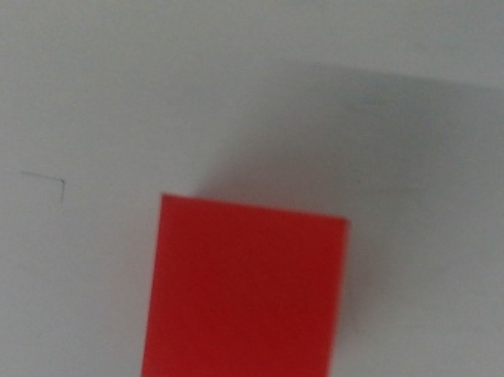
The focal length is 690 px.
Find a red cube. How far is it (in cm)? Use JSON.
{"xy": [248, 258], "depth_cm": 18.0}
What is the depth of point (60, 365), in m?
0.233
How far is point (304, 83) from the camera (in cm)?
22.8
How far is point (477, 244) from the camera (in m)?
0.229
